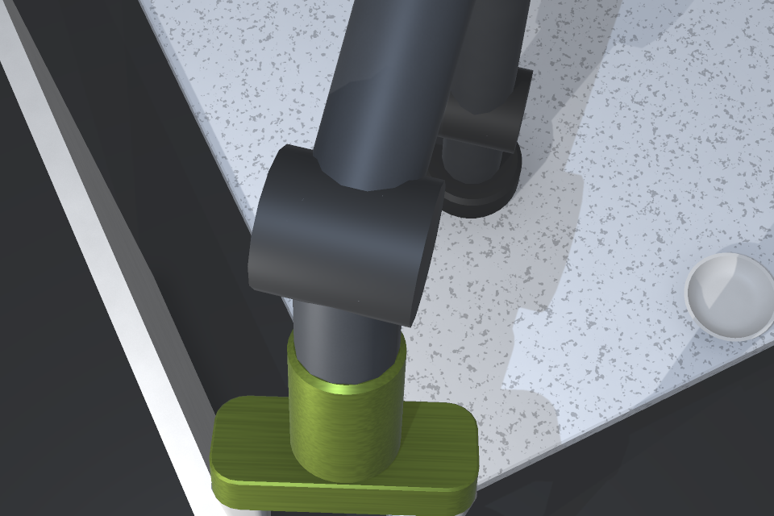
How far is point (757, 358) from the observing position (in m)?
1.891

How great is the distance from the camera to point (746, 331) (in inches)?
40.46

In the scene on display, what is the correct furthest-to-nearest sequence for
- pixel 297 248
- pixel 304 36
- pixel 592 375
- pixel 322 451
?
pixel 304 36 → pixel 592 375 → pixel 322 451 → pixel 297 248

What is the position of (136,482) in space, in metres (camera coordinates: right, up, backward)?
(-0.361, -0.324, -1.830)

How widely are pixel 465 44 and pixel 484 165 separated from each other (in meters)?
0.165

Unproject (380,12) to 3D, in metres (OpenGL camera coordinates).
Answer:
(-0.002, 0.099, -0.515)

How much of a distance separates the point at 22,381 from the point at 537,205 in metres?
1.073

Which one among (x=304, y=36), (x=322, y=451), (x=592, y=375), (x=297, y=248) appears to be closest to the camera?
(x=297, y=248)

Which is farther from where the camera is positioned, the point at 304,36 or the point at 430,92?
the point at 304,36

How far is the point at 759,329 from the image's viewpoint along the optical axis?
3.357 feet

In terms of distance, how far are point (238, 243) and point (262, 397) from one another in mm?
1314

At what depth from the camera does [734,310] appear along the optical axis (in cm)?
103.9

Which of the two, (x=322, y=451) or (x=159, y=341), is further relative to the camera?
(x=159, y=341)

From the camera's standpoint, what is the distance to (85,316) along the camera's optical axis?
192.2 cm

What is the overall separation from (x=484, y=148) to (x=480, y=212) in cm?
8.6

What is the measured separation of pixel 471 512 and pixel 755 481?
0.412m

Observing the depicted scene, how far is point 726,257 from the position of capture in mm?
1045

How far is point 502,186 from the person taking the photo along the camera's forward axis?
41.21 inches

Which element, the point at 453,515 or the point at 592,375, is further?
the point at 592,375

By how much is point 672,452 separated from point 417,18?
4.721 ft

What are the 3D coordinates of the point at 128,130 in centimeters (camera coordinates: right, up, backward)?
(-41.4, 20.5, -203.6)

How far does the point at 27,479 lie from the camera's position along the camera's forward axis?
1833 millimetres

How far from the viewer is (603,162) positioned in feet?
3.585
